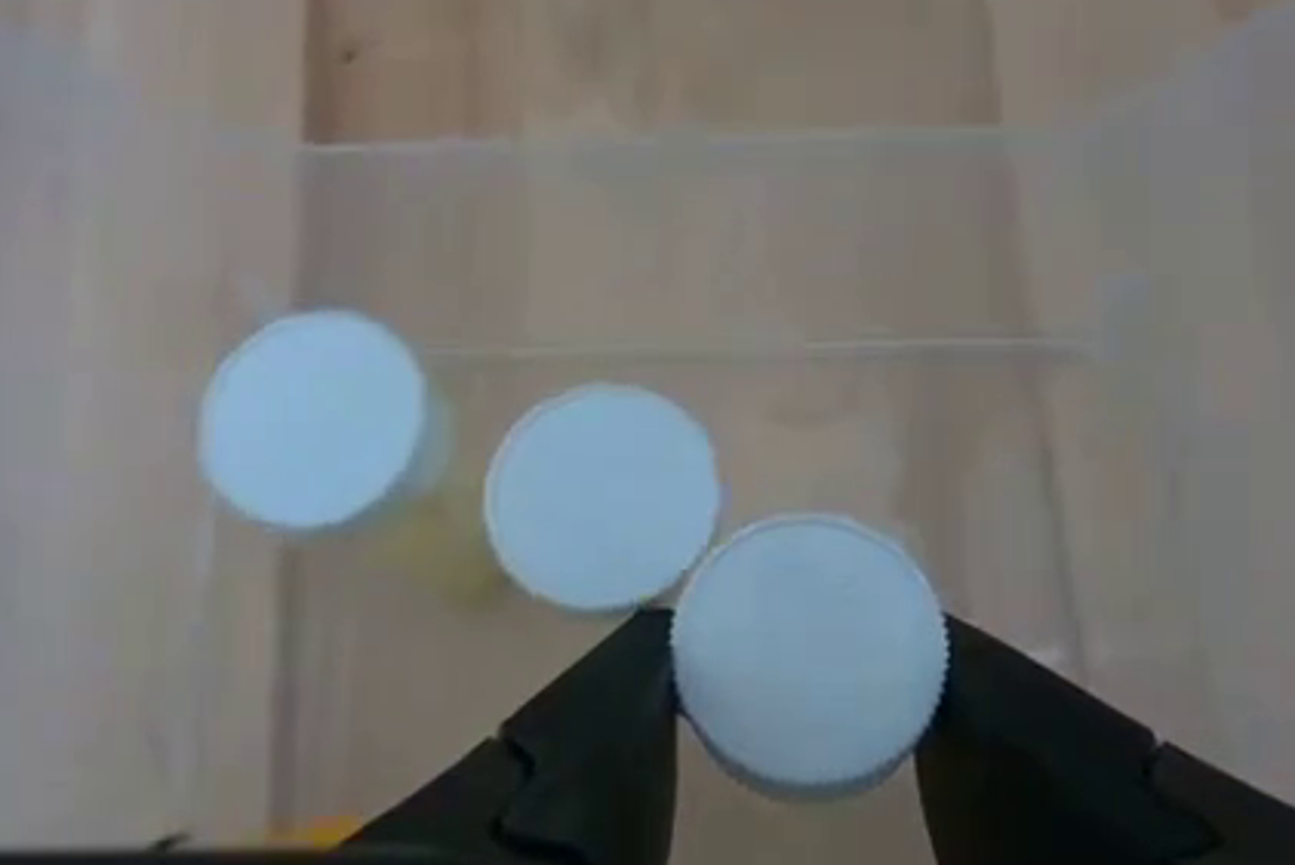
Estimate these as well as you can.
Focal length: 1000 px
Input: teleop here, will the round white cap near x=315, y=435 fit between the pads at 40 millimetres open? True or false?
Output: True.
